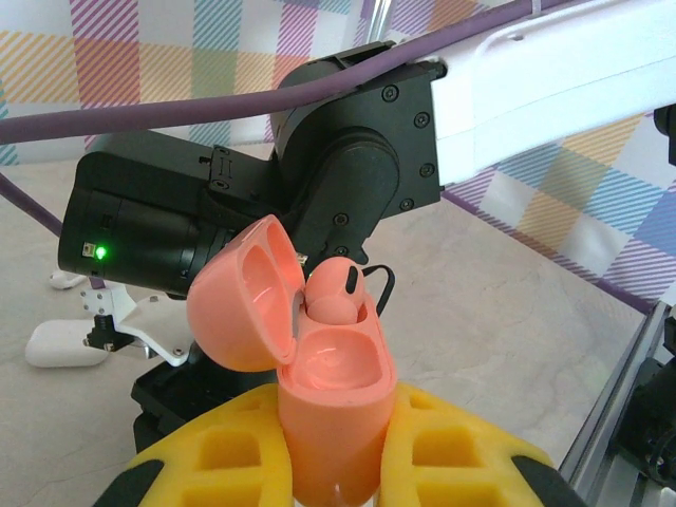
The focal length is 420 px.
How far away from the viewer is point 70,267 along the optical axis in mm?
174

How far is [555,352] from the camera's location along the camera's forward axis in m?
0.510

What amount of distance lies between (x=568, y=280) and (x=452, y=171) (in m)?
0.611

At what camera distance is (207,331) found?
0.220 feet

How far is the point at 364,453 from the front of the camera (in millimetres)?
69

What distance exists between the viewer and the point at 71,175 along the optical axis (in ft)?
1.895

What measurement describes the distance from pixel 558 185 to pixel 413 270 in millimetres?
380

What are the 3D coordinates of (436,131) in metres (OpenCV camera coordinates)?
(0.041, -0.049, 0.164)

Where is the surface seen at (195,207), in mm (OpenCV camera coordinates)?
(-59, -20, 179)

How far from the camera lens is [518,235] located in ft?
2.739

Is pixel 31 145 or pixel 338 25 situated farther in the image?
pixel 338 25

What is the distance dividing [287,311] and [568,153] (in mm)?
806

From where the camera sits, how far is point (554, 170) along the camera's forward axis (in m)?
0.759

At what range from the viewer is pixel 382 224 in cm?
68.0

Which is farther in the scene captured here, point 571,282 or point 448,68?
point 571,282

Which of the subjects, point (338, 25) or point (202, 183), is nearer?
point (202, 183)

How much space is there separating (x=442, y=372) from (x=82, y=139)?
0.609 meters

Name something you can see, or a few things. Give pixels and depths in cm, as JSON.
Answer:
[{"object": "white case", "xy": [63, 344], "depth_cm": 33.3}]
